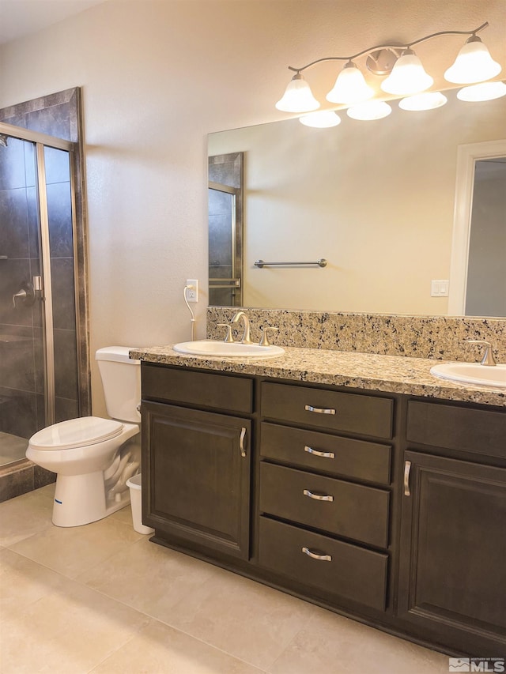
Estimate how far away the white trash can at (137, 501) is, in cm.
224.8
